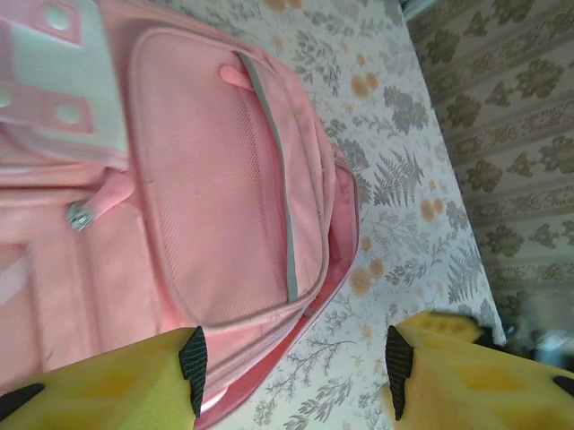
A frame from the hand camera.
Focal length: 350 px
Suppose you drive the end effector forward by 40 cm. Would you still come up short of the grey strip near (284, 179)?

No.

Quick one: lateral offset from the jaws to the grey strip near (284, 179) (centimeters)? Use signs: + is right.

-0.7

